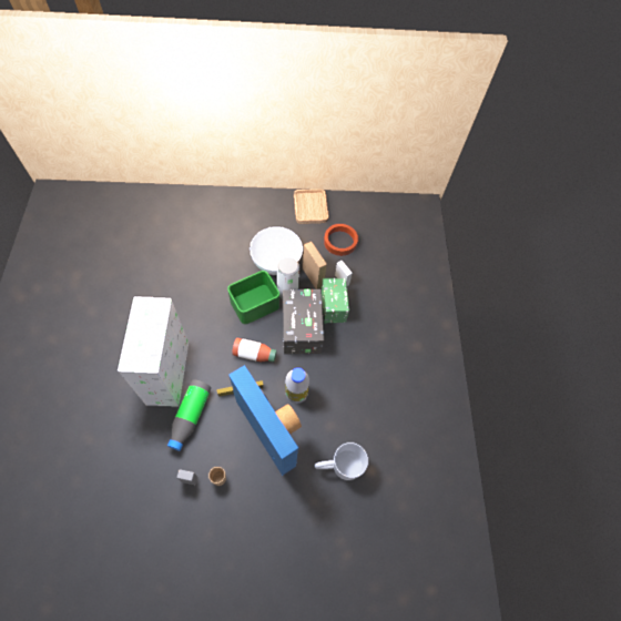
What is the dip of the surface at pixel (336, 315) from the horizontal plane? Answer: 88°
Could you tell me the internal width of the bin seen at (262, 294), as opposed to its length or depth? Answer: 81 millimetres
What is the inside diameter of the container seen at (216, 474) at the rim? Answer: 32 millimetres
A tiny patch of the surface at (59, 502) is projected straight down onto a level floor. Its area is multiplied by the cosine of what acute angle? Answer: 0°
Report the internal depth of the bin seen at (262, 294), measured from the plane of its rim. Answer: 66 millimetres
